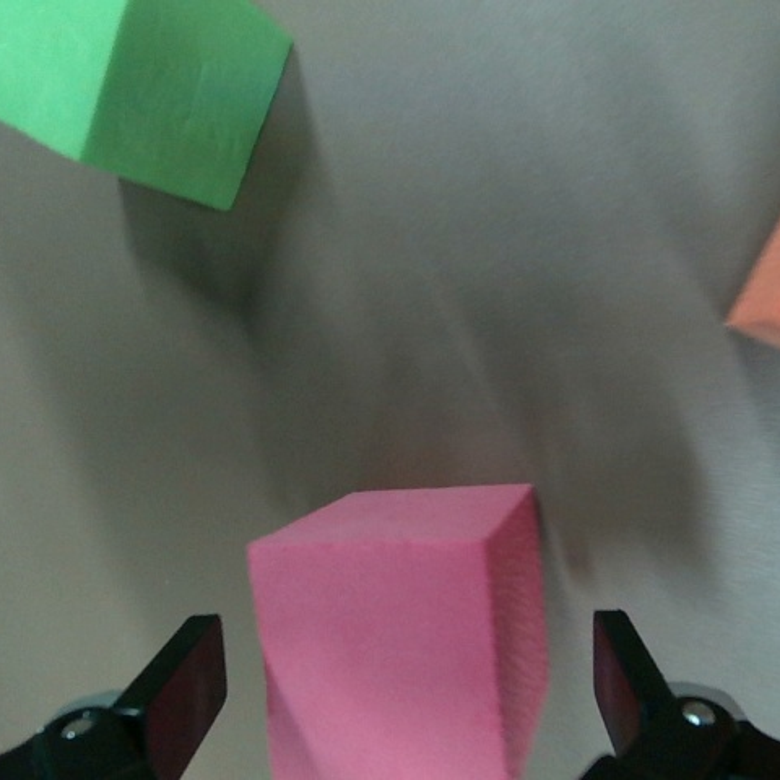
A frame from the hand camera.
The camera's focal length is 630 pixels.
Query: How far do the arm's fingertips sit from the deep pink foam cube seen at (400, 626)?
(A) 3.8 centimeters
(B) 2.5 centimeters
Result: A
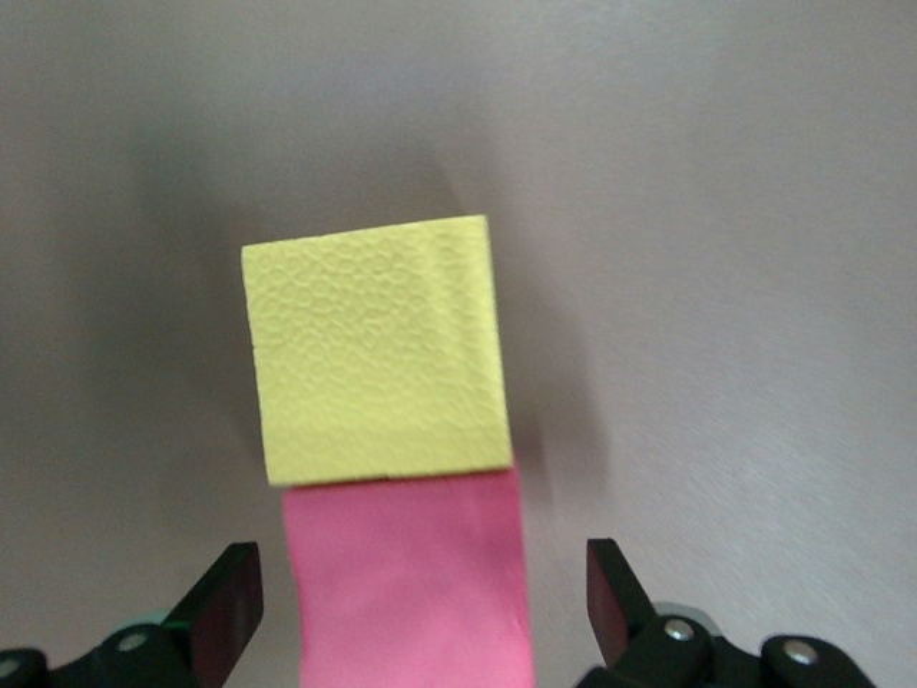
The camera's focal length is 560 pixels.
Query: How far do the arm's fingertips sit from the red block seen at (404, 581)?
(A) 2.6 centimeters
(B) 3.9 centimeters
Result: A
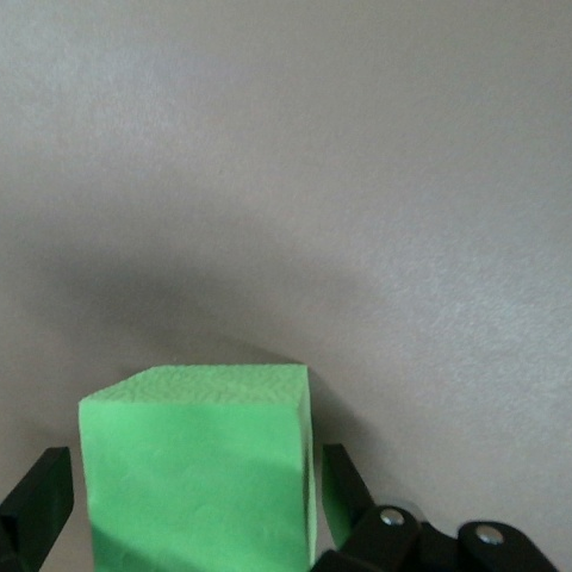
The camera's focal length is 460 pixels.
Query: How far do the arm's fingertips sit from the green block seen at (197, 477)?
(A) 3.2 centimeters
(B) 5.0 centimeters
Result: B
